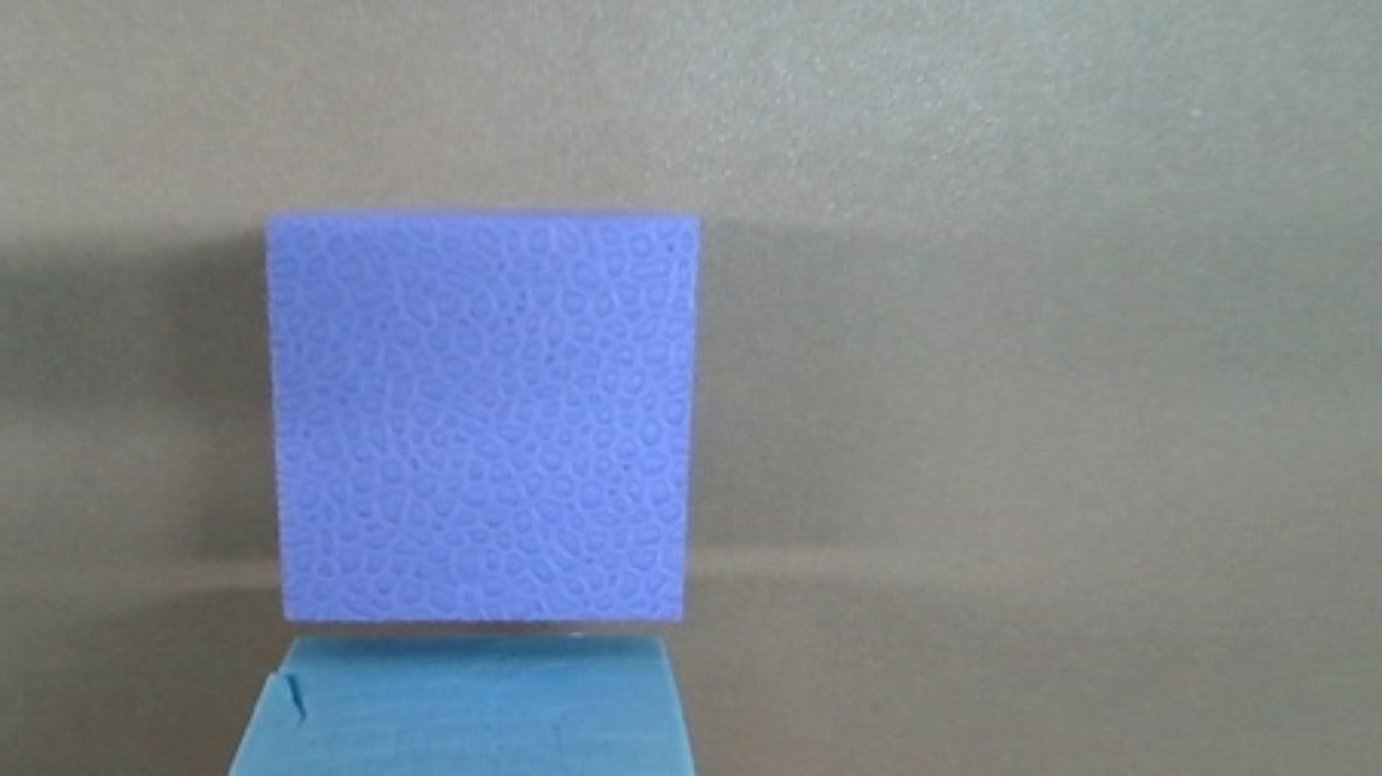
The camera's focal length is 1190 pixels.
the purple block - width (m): 0.058
